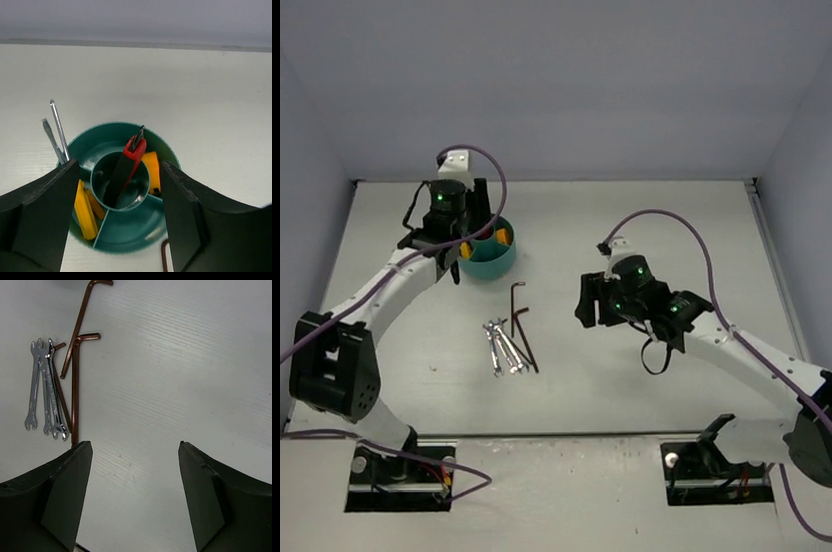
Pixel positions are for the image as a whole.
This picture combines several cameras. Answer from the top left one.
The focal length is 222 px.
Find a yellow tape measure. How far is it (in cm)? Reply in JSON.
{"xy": [152, 170], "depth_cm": 26.9}
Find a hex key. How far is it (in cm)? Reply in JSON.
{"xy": [164, 256], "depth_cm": 31.6}
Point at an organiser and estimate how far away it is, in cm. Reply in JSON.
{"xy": [130, 226], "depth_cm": 29.3}
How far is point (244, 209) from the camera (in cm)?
6.4
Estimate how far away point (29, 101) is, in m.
0.38
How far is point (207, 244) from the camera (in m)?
0.06
